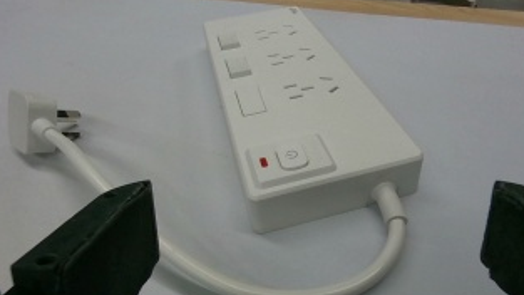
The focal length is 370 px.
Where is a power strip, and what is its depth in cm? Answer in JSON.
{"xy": [322, 144], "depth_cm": 17.9}
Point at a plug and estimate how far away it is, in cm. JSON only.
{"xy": [30, 108], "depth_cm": 20.8}
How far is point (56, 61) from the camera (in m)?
0.333
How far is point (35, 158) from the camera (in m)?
0.230
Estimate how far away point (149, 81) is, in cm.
29.2
